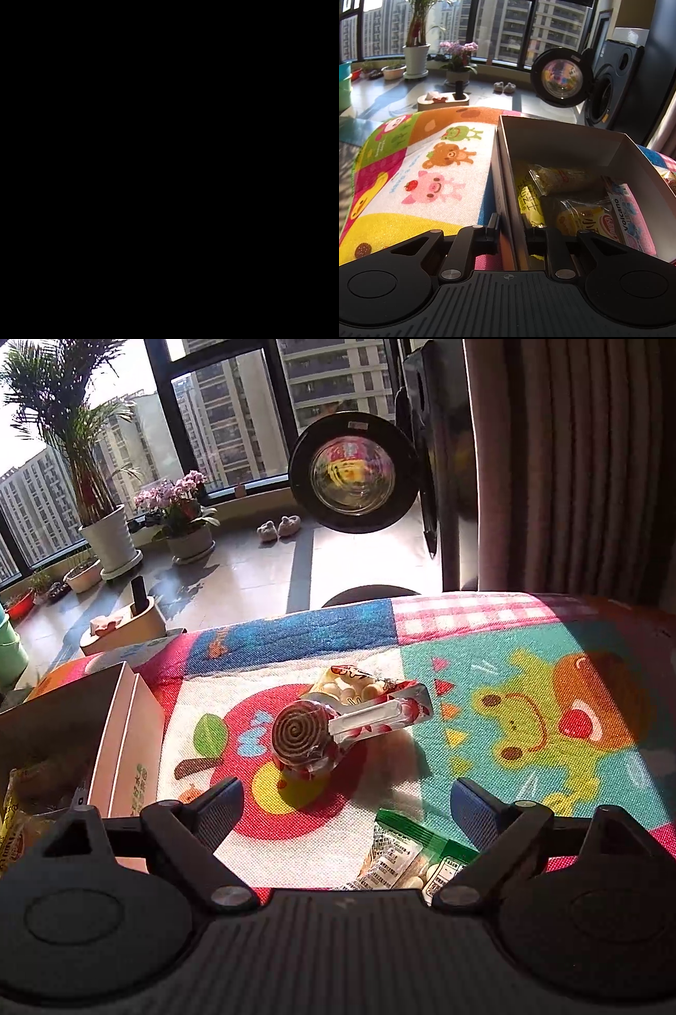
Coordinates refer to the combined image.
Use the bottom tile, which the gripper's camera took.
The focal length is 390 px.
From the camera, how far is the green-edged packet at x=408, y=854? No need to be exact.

0.18 meters

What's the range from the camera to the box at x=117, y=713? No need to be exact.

0.24 meters

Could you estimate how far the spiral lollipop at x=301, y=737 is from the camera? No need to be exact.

0.23 meters

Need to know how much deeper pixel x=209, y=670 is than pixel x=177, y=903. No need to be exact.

0.30 meters

